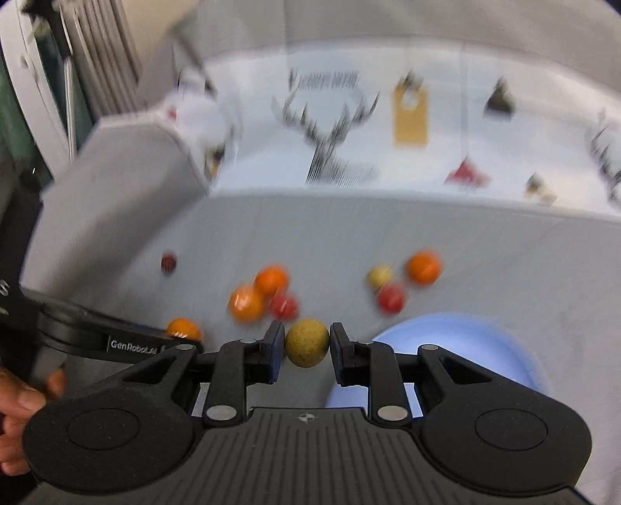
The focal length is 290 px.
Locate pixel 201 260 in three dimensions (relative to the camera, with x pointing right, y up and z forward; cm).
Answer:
(-15.2, 0.0, 39.5)

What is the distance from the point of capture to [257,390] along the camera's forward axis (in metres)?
0.261

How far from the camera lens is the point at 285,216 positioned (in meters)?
0.432

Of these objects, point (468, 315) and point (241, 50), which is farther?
point (241, 50)

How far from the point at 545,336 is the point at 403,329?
174 mm

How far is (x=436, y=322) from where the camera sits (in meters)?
0.252

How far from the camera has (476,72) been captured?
0.356 meters

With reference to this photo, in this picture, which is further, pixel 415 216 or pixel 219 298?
pixel 415 216

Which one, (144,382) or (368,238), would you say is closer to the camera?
(144,382)

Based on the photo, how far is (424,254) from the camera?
1.029ft

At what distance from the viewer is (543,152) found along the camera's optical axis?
1.234 feet

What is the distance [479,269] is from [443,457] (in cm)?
32.8

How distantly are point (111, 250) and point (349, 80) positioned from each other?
18.56 inches

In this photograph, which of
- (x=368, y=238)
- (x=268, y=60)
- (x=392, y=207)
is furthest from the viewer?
(x=268, y=60)

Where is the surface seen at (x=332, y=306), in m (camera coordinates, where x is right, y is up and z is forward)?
(0.028, -0.051, 0.317)

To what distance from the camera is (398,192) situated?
43.0 cm

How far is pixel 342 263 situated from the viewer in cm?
35.5

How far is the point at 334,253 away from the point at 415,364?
0.282m

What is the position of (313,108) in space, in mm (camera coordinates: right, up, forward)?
(10, 280, 486)

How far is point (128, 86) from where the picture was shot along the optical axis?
68.3 centimetres

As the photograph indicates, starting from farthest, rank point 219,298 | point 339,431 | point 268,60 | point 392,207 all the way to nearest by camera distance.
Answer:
point 268,60
point 392,207
point 219,298
point 339,431

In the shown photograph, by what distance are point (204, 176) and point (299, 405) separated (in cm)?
41.1

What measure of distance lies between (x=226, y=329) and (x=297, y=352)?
205 millimetres
